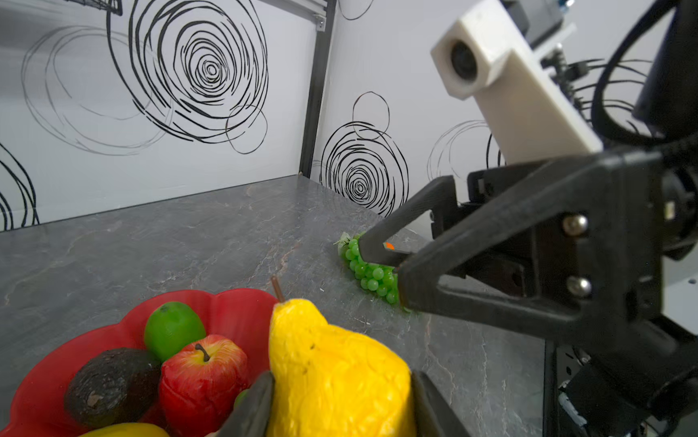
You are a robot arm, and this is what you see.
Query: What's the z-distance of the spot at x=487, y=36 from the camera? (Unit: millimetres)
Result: 122
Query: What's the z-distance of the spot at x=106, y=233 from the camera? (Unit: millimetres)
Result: 435
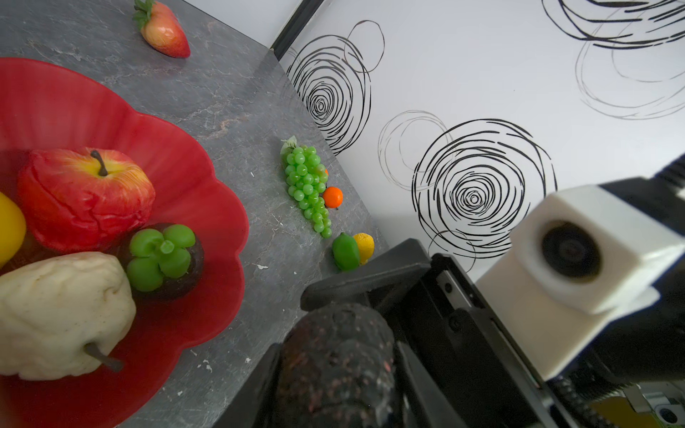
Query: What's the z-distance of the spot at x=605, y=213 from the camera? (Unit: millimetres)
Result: 77
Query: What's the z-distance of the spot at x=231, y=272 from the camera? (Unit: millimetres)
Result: 232
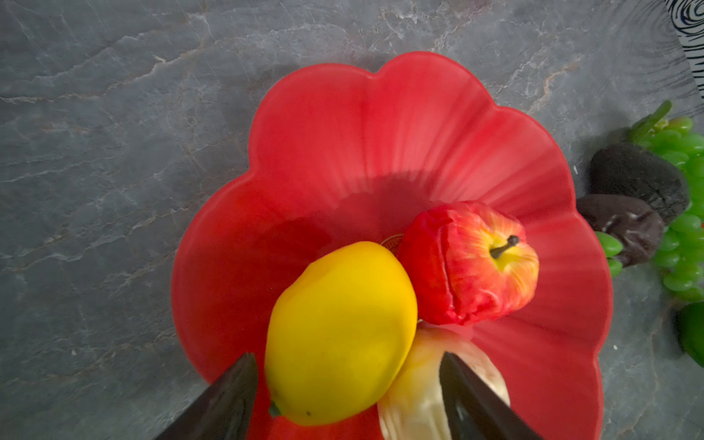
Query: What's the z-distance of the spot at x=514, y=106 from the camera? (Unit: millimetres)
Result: 246
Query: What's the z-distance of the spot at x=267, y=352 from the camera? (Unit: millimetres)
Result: 93
